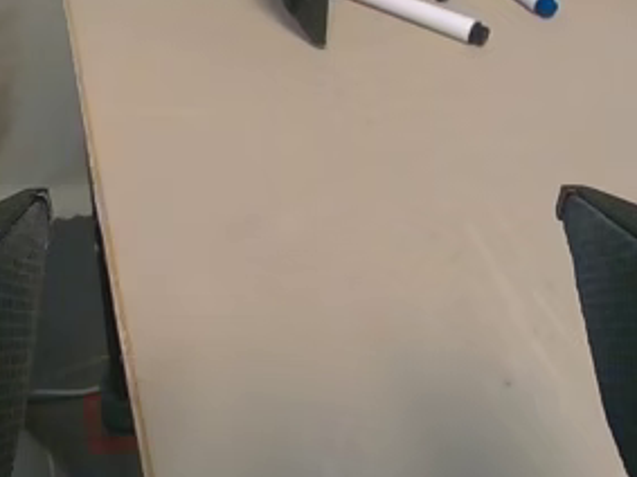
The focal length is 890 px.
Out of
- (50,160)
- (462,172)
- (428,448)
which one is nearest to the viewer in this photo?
(428,448)

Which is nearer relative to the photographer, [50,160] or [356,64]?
[356,64]

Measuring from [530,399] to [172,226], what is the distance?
4.71 inches

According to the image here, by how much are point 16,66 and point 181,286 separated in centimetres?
110.0

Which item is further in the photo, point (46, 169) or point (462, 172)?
point (46, 169)

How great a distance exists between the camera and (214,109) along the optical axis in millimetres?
333

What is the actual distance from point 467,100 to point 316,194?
84 mm

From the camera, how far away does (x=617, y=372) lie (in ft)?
0.380

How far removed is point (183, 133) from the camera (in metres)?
0.320

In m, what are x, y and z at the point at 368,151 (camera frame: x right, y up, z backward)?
(0.017, 0.031, -0.319)

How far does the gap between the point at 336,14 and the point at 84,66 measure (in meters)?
0.114

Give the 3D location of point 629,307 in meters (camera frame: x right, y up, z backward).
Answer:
(0.038, -0.008, -0.113)

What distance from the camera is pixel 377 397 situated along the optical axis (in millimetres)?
242

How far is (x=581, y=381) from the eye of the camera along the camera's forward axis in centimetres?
25.1

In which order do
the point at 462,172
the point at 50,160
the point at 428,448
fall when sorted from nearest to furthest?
the point at 428,448 < the point at 462,172 < the point at 50,160

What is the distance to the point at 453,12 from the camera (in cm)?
37.9

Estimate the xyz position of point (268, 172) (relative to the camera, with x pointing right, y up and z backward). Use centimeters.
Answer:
(-1.8, 2.3, -30.8)

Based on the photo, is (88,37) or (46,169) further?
(46,169)

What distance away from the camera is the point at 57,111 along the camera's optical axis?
4.389ft

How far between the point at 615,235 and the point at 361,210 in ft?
0.595

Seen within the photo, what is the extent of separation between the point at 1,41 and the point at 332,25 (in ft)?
3.195

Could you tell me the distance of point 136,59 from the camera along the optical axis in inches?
13.92

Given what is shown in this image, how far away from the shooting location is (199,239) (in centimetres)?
28.1
